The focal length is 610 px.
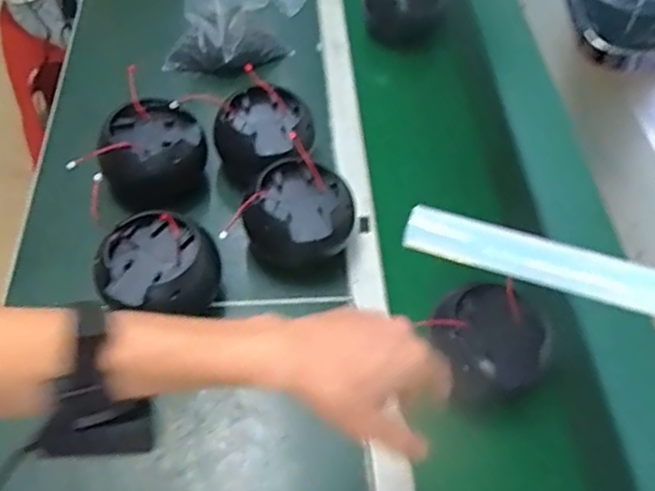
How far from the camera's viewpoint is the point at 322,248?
0.712 meters

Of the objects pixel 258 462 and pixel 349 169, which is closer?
pixel 258 462

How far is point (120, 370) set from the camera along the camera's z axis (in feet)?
1.112

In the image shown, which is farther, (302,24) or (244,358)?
(302,24)

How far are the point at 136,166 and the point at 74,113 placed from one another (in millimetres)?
463

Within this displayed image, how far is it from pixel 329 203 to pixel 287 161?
0.265 feet

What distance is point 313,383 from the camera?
36.7 centimetres

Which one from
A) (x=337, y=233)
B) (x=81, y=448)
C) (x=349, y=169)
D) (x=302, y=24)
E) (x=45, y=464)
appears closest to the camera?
(x=81, y=448)

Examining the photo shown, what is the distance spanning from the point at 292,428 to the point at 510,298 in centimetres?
26.0

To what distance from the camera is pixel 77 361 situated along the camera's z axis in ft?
1.096

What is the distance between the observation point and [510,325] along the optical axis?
2.038 ft

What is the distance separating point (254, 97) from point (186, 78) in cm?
19.4

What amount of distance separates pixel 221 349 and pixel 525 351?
364mm

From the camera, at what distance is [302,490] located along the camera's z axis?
59.7cm

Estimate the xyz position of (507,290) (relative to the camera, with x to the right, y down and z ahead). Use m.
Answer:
(0.187, 0.047, 0.637)

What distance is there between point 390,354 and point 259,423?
28.4cm

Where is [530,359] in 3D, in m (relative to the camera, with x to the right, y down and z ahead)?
(0.199, 0.112, 0.603)

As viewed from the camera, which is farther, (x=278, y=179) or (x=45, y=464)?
(x=278, y=179)

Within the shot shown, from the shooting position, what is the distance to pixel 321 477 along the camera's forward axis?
23.69 inches

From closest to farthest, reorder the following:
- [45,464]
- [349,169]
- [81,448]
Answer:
[81,448] < [45,464] < [349,169]

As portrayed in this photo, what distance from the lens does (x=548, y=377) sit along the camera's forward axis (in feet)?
2.004

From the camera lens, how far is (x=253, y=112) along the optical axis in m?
0.787

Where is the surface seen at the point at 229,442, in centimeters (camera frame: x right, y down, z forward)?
(-9.8, 19.9, 61.9)
